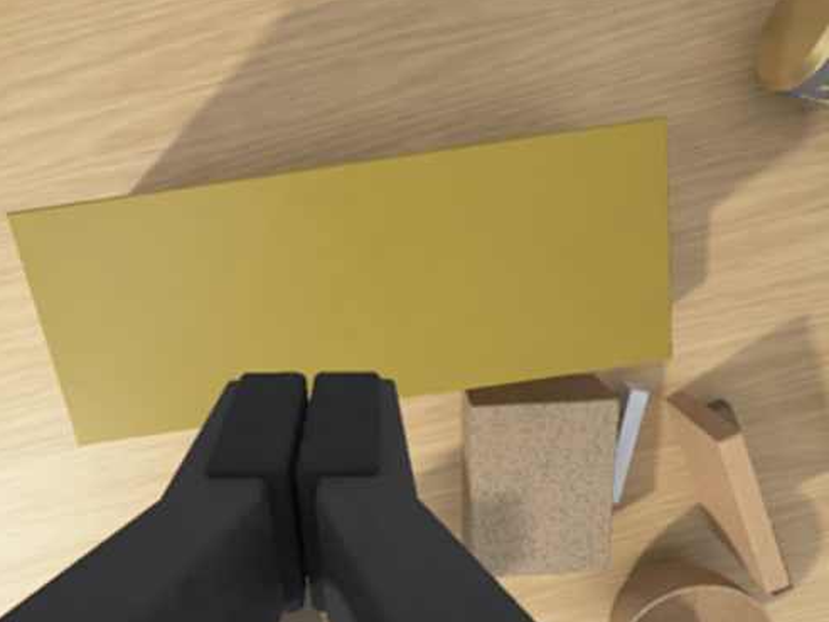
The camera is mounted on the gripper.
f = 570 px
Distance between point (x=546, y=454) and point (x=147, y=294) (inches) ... 7.7
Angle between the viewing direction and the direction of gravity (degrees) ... 15
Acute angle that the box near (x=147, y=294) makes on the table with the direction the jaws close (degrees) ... 8
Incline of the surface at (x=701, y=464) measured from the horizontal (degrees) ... 90
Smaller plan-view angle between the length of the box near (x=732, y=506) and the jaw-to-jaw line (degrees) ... 66
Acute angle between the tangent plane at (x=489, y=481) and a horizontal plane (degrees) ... 0
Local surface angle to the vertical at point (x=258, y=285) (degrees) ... 90
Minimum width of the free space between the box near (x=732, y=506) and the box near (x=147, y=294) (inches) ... 2.9
